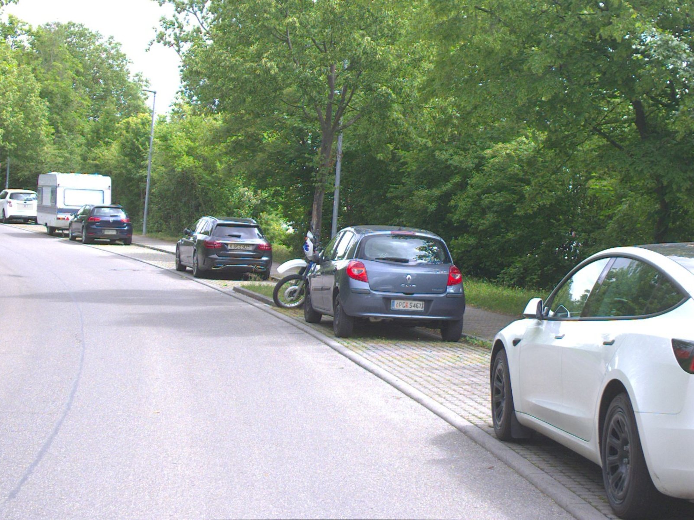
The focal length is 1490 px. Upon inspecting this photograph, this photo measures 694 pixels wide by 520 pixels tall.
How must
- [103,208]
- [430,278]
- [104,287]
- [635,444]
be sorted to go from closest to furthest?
[635,444] → [430,278] → [104,287] → [103,208]

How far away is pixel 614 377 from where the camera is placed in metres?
8.04

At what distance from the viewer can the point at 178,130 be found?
54.4 m

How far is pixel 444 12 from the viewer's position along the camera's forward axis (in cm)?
2312

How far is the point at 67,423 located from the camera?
1165 centimetres

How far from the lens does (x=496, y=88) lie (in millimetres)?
20778

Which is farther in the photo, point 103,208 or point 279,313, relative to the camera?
point 103,208

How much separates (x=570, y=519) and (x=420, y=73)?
20.0m

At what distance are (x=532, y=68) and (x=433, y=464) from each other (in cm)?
1294

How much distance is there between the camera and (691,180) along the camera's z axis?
19.2 metres

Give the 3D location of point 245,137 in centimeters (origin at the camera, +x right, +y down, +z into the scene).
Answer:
(-318, -381, 4645)

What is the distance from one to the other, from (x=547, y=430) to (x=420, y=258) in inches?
373

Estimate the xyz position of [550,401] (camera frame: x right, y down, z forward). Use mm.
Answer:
(1309, 907, 9573)

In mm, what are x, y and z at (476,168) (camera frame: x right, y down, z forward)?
(3020, -2119, 34670)

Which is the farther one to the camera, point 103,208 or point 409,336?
point 103,208

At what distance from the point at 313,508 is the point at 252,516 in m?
0.38

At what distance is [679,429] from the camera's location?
7221mm

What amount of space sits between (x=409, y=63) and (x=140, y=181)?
137 ft

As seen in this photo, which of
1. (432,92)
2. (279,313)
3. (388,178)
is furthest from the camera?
(388,178)

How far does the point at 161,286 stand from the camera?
100 feet

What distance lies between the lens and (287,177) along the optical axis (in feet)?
147

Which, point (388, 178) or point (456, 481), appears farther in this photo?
point (388, 178)

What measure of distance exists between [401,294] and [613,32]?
5139mm
